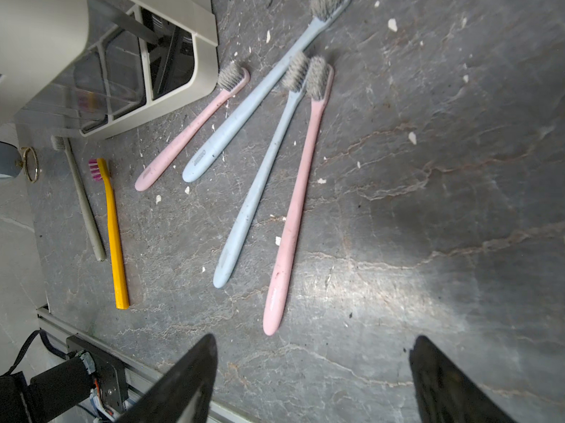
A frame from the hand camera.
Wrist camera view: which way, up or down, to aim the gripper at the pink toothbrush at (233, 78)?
Up
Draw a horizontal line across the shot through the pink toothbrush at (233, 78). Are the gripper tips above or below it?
Below
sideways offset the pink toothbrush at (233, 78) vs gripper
62 mm left
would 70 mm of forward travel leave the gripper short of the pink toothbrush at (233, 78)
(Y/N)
Y
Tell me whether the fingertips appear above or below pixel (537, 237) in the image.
Below
